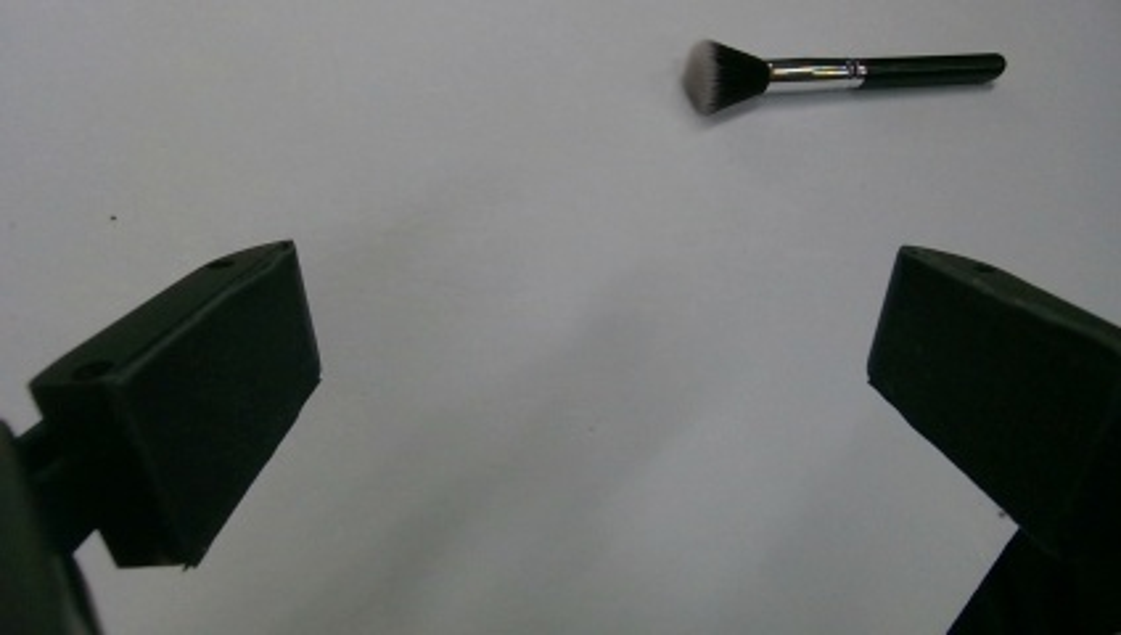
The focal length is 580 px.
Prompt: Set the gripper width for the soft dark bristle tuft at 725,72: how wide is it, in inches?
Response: Around 1.2 inches across.

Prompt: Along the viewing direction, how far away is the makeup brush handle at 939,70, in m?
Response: Depth: 0.247 meters.

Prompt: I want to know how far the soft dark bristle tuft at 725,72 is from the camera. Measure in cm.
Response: Maybe 22.2 centimeters.

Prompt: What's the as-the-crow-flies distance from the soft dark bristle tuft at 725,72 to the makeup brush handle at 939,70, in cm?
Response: About 10.5 centimeters, straight-line.

